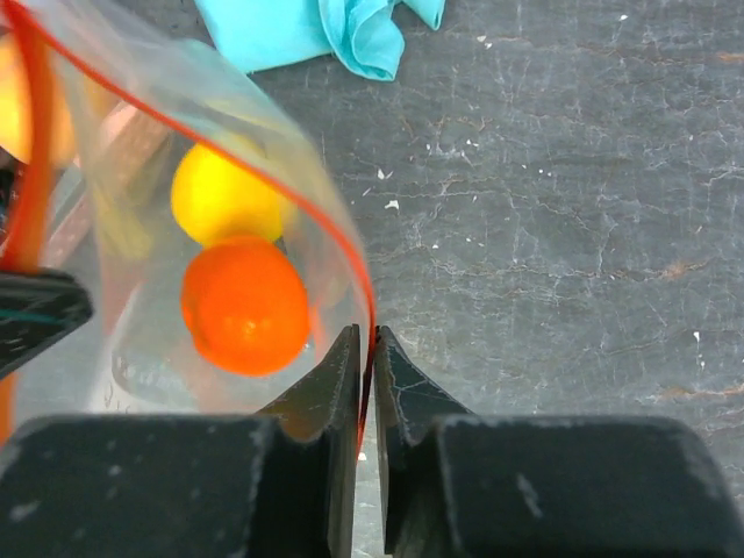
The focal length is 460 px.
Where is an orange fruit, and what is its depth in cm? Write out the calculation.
Location: (244, 297)
Edge pixels: (220, 243), (271, 372)
Span in pixels = √((271 - 220)² + (372 - 243)²) = 139 px
Actual span ≈ 7.4 cm
Distance = focal length × actual span / span in pixels = 460 × 7.4 / 139 = 24.5 cm
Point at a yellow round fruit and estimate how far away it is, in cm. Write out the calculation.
Location: (221, 202)
Edge pixels: (175, 178), (277, 238)
Span in pixels = √((277 - 175)² + (238 - 178)²) = 118 px
Actual span ≈ 6.8 cm
Distance = focal length × actual span / span in pixels = 460 × 6.8 / 118 = 26.5 cm
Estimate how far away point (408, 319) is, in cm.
35.8
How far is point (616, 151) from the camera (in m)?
0.35
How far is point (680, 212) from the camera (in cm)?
35.6
